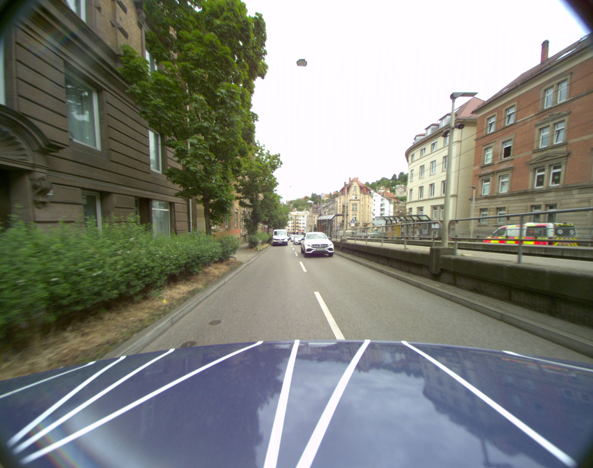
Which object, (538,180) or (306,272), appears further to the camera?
(538,180)

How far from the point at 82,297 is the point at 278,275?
6.17 metres

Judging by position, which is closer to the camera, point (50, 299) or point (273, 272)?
point (50, 299)

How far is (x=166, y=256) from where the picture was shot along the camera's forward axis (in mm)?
4245

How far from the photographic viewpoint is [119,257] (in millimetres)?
3215

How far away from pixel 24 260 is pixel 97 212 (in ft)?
19.4

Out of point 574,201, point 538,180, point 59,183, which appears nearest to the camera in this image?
point 59,183

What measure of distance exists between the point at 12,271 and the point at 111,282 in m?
0.93

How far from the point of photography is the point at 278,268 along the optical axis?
32.6 feet

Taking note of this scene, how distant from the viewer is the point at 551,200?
58.6 ft

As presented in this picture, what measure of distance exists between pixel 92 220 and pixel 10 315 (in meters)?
6.49

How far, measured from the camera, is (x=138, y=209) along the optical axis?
28.9ft

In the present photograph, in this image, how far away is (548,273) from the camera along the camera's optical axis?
372 centimetres

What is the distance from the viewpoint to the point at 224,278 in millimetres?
7332

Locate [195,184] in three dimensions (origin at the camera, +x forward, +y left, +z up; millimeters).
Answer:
(7583, 3730, 1898)

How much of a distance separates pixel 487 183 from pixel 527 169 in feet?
13.1

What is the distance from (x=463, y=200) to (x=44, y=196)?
3717 centimetres

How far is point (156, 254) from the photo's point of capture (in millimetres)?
4167

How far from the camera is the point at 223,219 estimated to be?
7795mm

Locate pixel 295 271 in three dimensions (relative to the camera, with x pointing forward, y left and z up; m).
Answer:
(9.06, 0.10, -1.53)

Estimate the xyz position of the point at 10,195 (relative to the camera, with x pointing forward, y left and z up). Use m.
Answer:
(4.53, 6.24, 0.90)

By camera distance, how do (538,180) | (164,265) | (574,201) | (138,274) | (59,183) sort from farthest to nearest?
(538,180) → (574,201) → (59,183) → (164,265) → (138,274)

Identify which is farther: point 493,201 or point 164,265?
point 493,201
